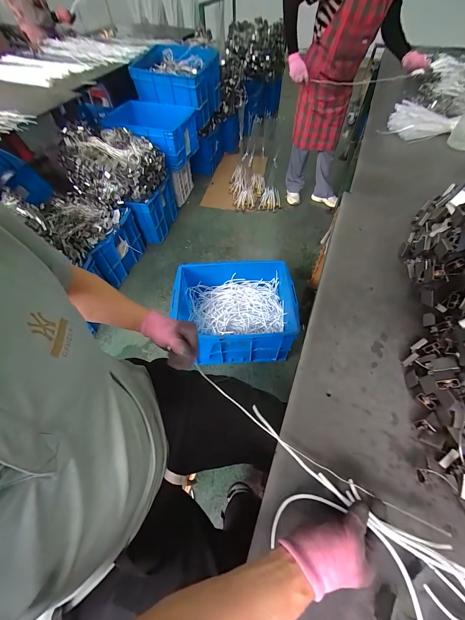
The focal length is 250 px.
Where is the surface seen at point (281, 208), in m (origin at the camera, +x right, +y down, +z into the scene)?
(0.395, -0.822, 1.979)

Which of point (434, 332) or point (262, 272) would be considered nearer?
point (434, 332)

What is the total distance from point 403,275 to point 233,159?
2.056m

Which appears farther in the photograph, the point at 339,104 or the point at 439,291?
the point at 339,104

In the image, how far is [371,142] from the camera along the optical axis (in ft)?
3.461

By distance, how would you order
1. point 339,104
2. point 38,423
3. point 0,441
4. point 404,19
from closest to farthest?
point 0,441 → point 38,423 → point 404,19 → point 339,104

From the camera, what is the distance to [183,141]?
1683mm

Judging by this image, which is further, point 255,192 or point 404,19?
point 255,192

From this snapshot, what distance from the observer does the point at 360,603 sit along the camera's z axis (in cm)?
32.0

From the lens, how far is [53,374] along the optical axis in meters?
0.218

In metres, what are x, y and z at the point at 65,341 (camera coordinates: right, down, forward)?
(-0.162, 0.031, 0.238)

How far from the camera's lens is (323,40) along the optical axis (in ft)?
3.976

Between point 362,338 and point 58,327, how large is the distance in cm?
53.1

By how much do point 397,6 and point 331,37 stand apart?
0.939 ft

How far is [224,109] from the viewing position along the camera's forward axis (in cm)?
220.2

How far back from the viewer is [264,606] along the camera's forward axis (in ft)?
0.822

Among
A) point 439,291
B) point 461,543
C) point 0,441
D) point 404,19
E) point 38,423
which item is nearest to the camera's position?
point 0,441

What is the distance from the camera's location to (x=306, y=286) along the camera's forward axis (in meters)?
1.518

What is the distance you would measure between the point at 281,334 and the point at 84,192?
4.619ft

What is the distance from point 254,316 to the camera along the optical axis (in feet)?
4.018

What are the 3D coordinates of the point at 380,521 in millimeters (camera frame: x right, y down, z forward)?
(191, 272, 316)

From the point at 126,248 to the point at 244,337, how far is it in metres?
1.000

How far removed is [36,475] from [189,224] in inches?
75.85
